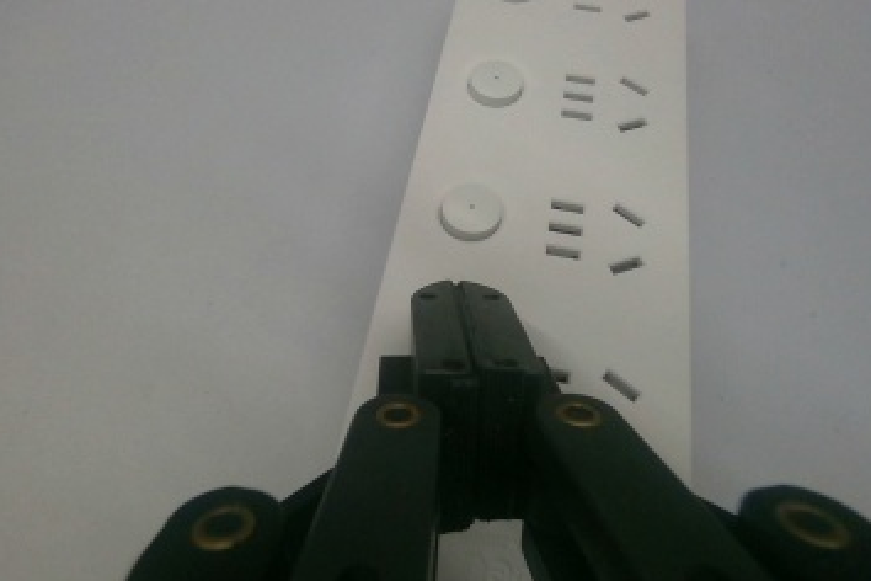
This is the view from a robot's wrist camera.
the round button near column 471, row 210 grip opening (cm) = 1.5
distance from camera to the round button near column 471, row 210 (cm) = 13.0
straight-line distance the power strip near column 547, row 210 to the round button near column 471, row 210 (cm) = 1.9
